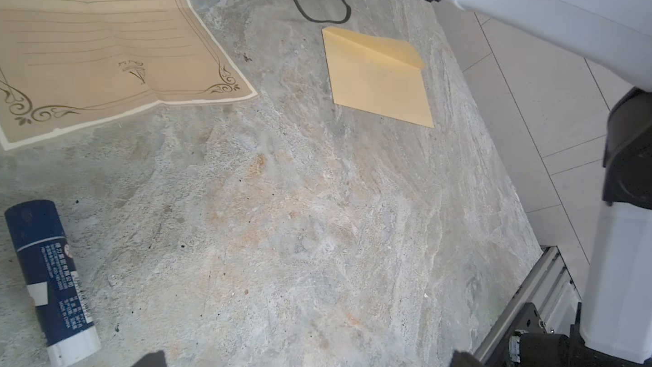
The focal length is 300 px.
**Figure out the length of the small blue cylinder. (Unit: cm) No need to be exact.**
10 centimeters.

**checking depth order, the envelope or the small blue cylinder nearer the camera?**
The small blue cylinder.

